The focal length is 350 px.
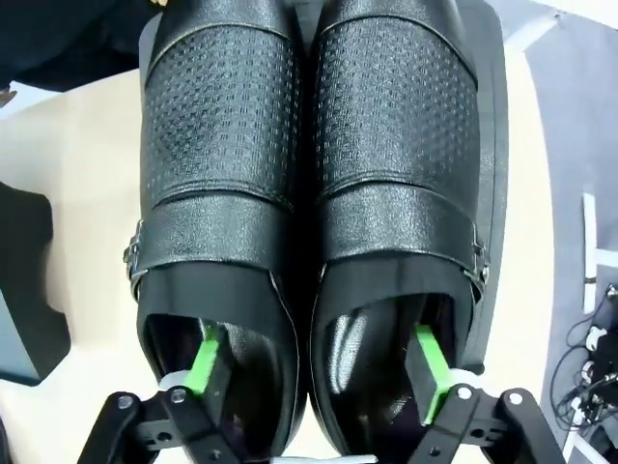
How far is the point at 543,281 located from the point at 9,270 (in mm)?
494

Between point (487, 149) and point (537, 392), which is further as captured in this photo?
point (537, 392)

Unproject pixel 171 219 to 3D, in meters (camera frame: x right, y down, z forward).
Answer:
(-0.041, -0.006, 0.099)

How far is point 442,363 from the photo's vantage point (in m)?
0.097

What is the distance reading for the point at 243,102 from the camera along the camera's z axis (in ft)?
0.339

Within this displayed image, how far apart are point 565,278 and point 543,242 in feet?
3.741

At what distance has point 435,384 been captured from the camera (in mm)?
91

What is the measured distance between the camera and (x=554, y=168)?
107.4cm

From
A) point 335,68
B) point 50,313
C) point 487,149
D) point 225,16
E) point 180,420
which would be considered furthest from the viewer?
point 50,313

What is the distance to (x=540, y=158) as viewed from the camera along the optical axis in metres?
0.274

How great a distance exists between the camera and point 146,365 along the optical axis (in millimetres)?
298

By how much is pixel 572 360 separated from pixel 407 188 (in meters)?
1.583

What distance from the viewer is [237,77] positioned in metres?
0.103

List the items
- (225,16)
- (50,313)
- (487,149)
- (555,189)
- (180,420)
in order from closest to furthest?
(180,420)
(225,16)
(487,149)
(50,313)
(555,189)

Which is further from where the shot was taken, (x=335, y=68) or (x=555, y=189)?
(x=555, y=189)

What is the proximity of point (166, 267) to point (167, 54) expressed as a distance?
77mm

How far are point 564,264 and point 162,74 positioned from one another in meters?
1.442

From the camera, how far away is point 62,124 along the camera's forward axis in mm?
289

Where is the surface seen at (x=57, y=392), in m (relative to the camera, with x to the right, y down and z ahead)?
(-0.298, 0.181, 0.306)

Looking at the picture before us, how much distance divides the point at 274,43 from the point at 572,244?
142.8cm

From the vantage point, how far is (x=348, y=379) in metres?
0.110

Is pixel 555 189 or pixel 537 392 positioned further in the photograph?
pixel 555 189

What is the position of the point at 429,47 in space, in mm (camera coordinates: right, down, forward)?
(47, -76, 118)
